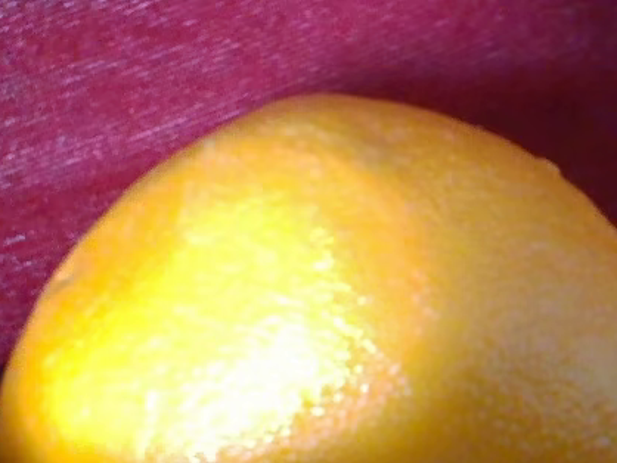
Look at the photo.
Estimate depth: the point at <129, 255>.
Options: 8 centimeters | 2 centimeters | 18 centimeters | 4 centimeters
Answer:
8 centimeters
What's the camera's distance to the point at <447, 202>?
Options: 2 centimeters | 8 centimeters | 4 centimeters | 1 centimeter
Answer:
8 centimeters
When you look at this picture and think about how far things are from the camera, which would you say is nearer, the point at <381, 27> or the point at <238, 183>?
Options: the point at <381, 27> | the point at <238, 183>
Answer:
the point at <238, 183>
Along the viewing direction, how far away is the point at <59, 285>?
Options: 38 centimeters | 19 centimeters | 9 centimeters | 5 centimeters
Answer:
9 centimeters
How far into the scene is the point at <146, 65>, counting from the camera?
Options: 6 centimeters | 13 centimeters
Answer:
13 centimeters
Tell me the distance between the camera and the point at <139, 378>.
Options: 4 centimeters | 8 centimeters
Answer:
8 centimeters
